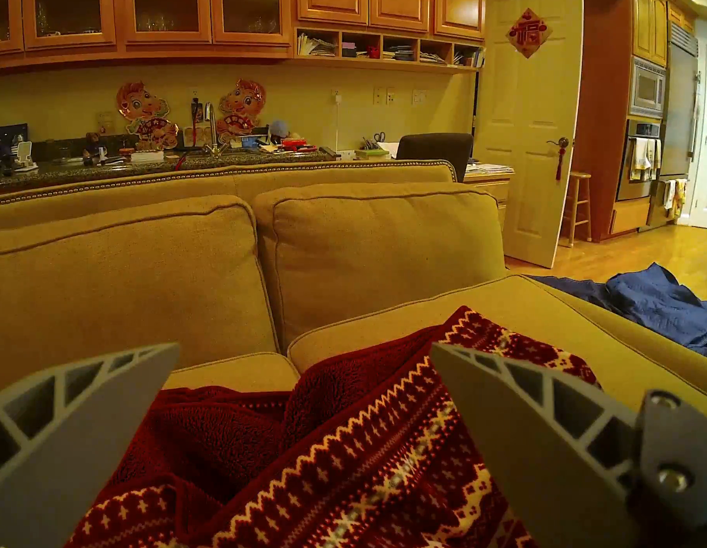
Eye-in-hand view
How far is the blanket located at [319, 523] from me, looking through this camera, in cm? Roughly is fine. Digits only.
30

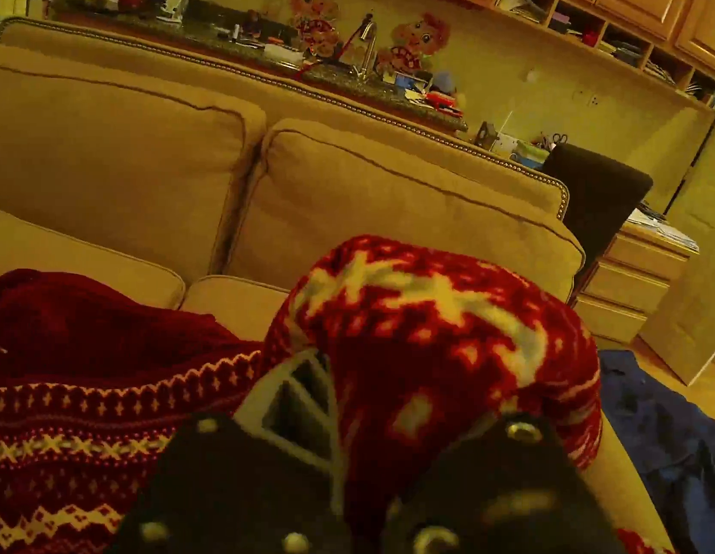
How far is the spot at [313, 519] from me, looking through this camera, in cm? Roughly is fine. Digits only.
7

